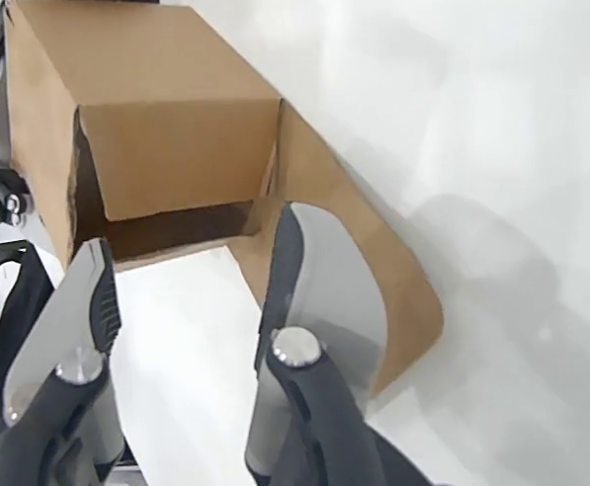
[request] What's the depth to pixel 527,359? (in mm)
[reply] 128 millimetres
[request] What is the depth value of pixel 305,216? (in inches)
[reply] 4.3 inches
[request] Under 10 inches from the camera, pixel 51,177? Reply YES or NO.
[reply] YES
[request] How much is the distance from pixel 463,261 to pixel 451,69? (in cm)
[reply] 5.0 centimetres
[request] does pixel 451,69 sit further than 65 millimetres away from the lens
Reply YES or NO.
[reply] YES
